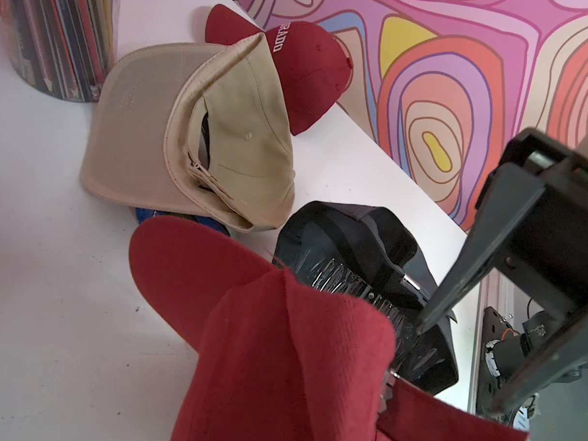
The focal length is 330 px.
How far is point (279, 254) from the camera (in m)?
0.316
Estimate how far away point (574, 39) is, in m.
0.497
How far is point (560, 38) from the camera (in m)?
0.502
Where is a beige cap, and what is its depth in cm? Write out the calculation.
Pixel: (195, 139)
Opposite edges: (84, 154), (290, 127)
Apparent size = sqrt((290 - 84)**2 + (154 - 127)**2) = 208 px
True size ~ 22.4 cm
Distance from the camera = focal length * true size / apparent size = 330 * 22.4 / 208 = 35.5 cm
